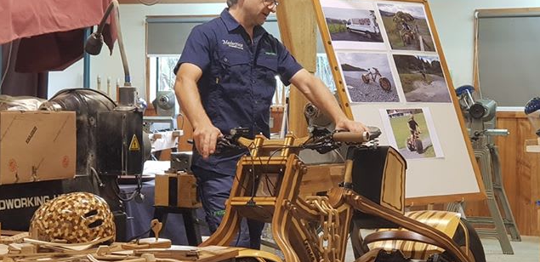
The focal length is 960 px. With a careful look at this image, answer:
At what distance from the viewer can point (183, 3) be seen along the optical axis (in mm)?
10626

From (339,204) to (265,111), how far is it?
0.84 metres

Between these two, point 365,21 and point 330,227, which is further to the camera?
point 365,21

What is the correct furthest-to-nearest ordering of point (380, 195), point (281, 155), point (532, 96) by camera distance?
point (532, 96), point (380, 195), point (281, 155)

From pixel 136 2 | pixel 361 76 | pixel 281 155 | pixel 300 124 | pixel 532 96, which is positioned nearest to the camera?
pixel 281 155

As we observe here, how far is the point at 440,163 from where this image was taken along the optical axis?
16.4 feet

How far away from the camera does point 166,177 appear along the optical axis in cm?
432

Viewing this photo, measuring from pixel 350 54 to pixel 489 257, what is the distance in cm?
332

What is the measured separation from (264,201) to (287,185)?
0.09 meters

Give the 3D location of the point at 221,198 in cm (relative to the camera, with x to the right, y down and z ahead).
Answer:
(-19, 26, 373)

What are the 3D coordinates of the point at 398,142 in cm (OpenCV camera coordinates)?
(66, 6, 488)

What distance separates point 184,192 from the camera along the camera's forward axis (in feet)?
14.3

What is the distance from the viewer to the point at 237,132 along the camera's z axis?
3100 mm

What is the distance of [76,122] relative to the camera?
379 cm

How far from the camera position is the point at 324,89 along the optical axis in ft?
13.6

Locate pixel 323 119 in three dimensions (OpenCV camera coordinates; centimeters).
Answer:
(32, -7, 565)

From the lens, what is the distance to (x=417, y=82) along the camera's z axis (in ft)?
16.9

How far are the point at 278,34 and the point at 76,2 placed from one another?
581 cm

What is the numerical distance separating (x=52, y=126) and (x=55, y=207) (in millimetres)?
1037

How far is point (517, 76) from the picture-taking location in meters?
9.17

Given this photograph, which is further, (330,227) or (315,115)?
(315,115)

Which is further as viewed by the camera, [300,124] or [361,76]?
[300,124]

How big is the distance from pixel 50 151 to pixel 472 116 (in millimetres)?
5185
